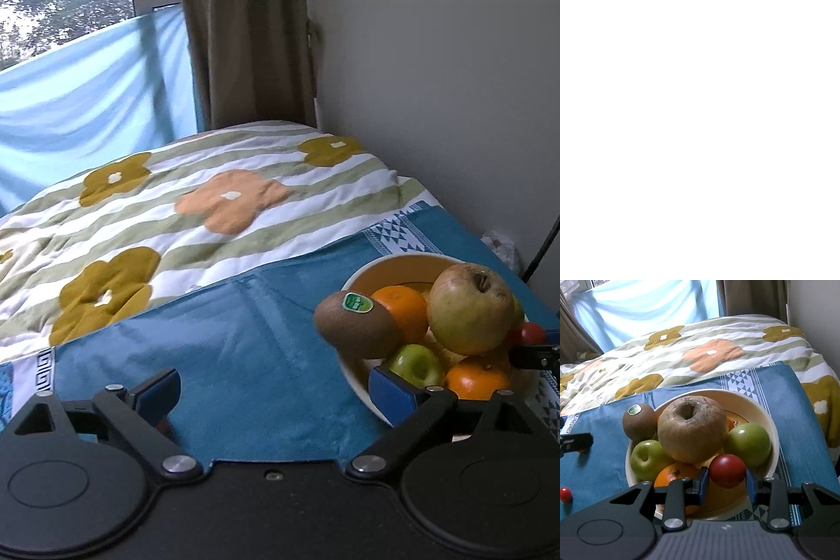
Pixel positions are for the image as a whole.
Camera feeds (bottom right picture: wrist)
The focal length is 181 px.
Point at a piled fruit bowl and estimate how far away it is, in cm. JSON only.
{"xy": [771, 430], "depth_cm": 21.1}
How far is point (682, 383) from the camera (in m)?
0.69
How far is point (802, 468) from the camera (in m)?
0.20
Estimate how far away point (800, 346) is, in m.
0.67
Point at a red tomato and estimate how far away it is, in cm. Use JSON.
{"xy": [727, 471], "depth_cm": 12.9}
